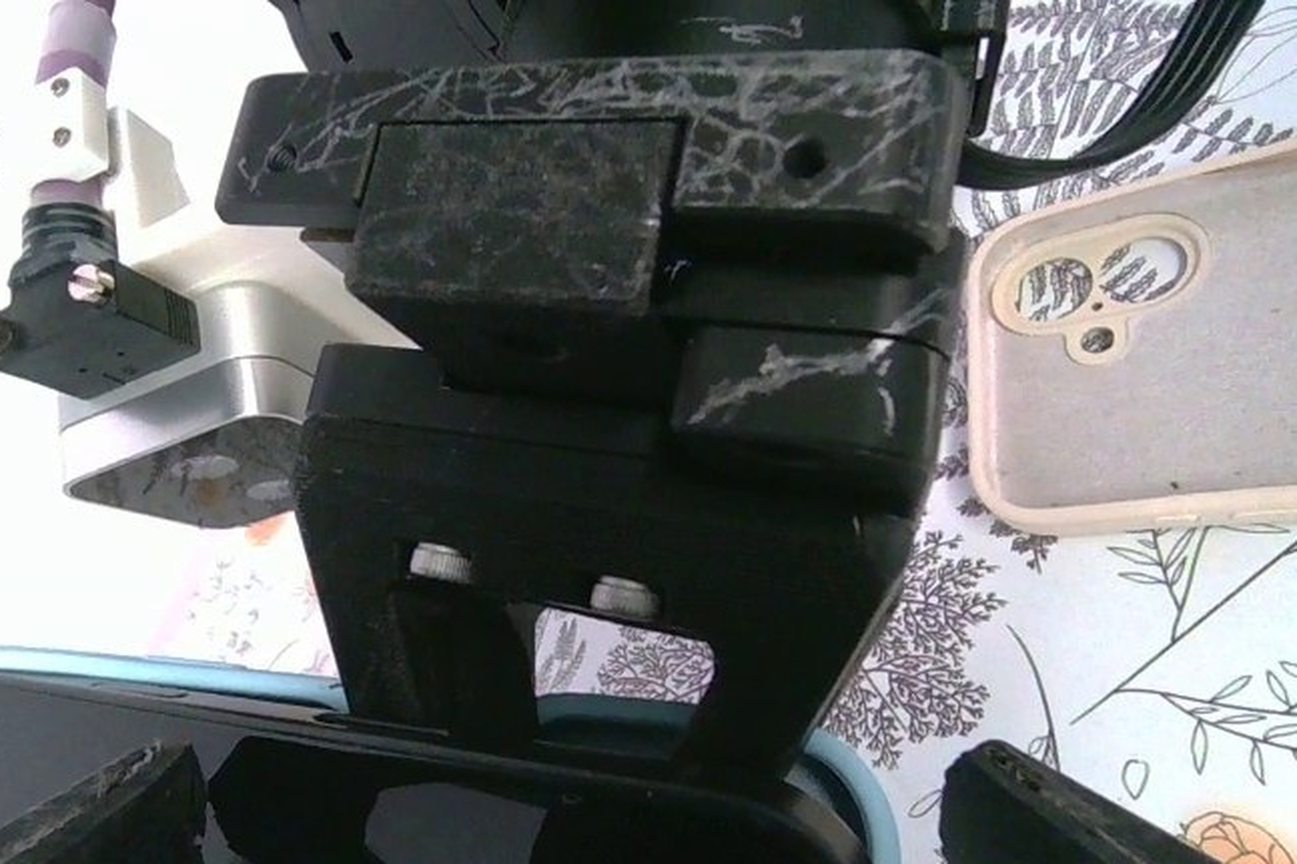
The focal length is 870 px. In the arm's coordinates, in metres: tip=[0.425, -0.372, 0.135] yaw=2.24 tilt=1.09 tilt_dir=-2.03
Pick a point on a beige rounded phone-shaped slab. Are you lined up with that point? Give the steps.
Beige rounded phone-shaped slab: at (1183, 301)
Where the gripper would land if it went straight down: (569, 792)
Offset right in the image ~ 0.073 m
Offset up in the image ~ 0.104 m
Image right, in the arm's axes = (cos(yaw), sin(yaw)) = (cos(2.24), sin(2.24)) = (-0.620, 0.784)
Image up, in the arm's axes = (-sin(yaw), cos(yaw)) = (-0.784, -0.620)
Move = offset right * image right + offset up * image up = 0.073 * (-0.620, 0.784) + 0.104 * (-0.784, -0.620) = (-0.127, -0.007) m
New position = tip + move = (0.425, -0.372) + (-0.127, -0.007) = (0.298, -0.379) m
Length of the move = sqrt((-0.127)**2 + (-0.007)**2) = 0.127 m
Lined up (within 0.02 m)? 0.127 >= 0.02, so no
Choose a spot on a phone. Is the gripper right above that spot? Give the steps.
Phone: at (3, 732)
Where the gripper would land if it went straight down: (569, 792)
Offset right in the image ~ -0.080 m
Offset up in the image ~ 0.012 m
Image right, in the arm's axes = (cos(yaw), sin(yaw)) = (cos(2.24), sin(2.24)) = (-0.620, 0.784)
Image up, in the arm's axes = (-sin(yaw), cos(yaw)) = (-0.784, -0.620)
Move = offset right * image right + offset up * image up = -0.080 * (-0.620, 0.784) + 0.012 * (-0.784, -0.620) = (0.040, -0.070) m
New position = tip + move = (0.425, -0.372) + (0.040, -0.070) = (0.465, -0.442) m
Length of the move = sqrt(0.040**2 + (-0.070)**2) = 0.081 m
Lined up (within 0.02 m)? 0.081 >= 0.02, so no
